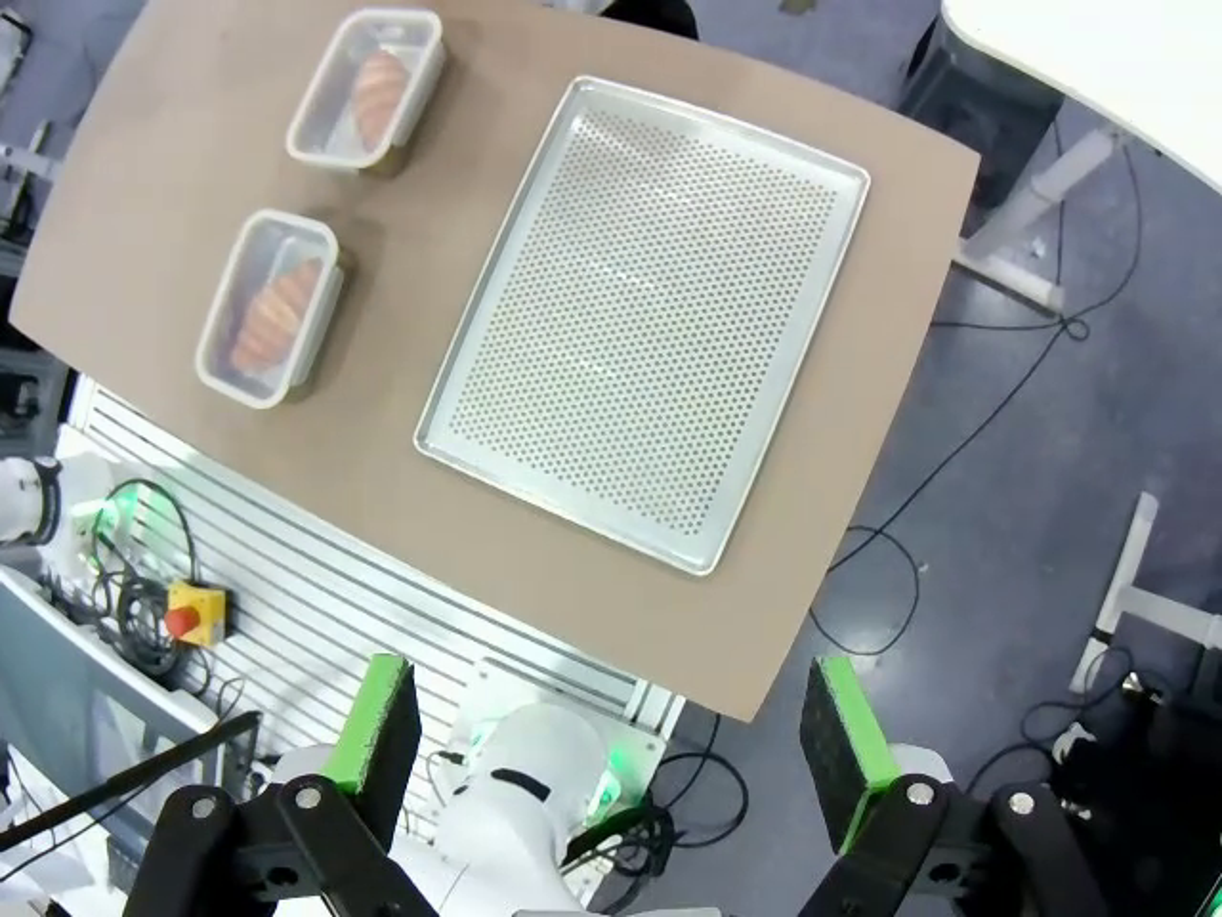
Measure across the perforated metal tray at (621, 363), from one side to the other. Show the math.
Real size ≈ 30.8 cm
Edges: (493, 250), (793, 378)
Size in pixels = √((793 − 493)² + (378 − 250)²) = 326 px
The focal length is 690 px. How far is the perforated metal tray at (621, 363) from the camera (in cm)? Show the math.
Distance = focal length × real size ÷ size in pixels = 690 × 30.8 ÷ 326 = 65.2 cm
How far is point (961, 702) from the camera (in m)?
1.411
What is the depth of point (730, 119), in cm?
59.1
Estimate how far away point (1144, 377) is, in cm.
131.9
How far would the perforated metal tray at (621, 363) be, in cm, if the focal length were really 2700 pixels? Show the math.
Distance = focal length × real size ÷ size in pixels = 2700 × 30.8 ÷ 326 = 255.1 cm
